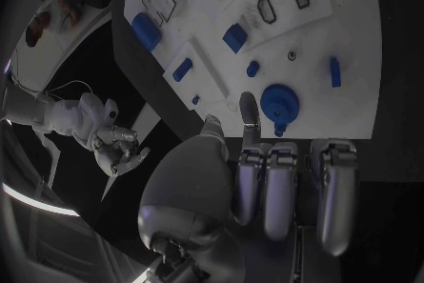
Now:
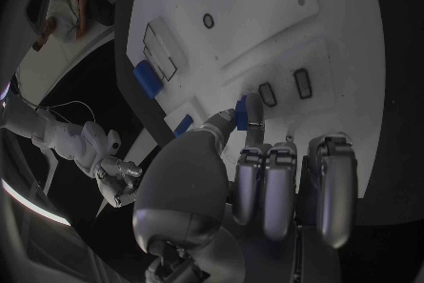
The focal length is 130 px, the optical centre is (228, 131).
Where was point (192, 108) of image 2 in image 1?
[192, 48]
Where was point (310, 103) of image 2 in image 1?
[308, 13]
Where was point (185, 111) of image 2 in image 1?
[184, 55]
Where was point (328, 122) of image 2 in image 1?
[329, 37]
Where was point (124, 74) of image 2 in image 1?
[121, 42]
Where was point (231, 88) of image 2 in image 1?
[229, 11]
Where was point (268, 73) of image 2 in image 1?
out of view
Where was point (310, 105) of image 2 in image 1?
[308, 15]
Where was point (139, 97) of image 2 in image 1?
[137, 62]
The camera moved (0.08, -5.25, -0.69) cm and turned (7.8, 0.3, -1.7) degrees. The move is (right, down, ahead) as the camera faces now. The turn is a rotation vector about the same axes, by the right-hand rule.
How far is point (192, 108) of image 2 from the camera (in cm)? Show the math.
In image 1: (192, 48)
Lens distortion: too large to triangulate
Depth: about 20.4 cm
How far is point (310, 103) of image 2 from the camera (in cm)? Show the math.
In image 1: (308, 13)
Lens distortion: too large to triangulate
Depth: about 10.5 cm
